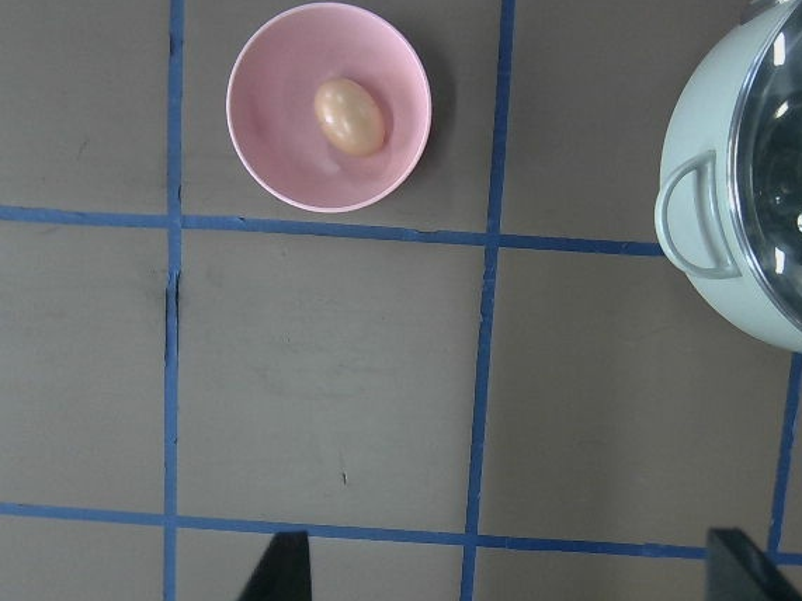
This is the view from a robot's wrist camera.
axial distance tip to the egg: 31.9 cm
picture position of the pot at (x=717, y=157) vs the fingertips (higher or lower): higher
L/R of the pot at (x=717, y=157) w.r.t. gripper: right
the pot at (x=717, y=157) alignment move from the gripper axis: 13.3 cm to the right / 12.1 cm up
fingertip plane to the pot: 21.0 cm
